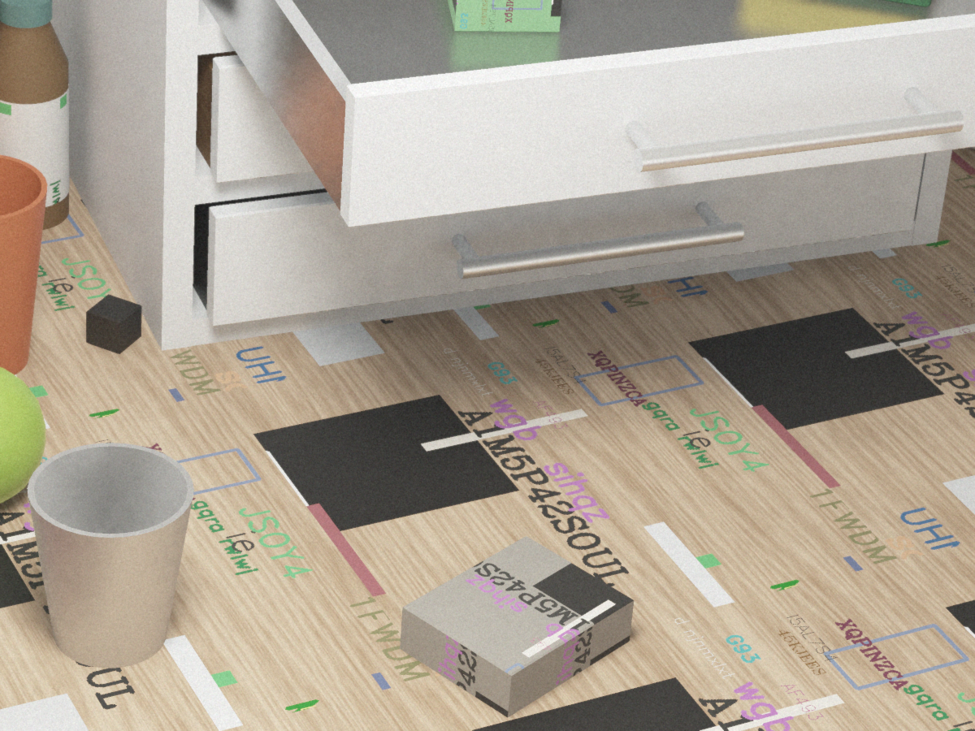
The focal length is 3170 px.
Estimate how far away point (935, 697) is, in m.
1.516
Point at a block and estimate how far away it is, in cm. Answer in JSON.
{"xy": [114, 324], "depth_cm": 171.2}
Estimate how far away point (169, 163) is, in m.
1.667
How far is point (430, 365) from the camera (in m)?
1.734
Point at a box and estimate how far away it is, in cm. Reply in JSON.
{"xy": [516, 625], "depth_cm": 149.8}
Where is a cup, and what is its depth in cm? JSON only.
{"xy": [110, 573], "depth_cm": 145.2}
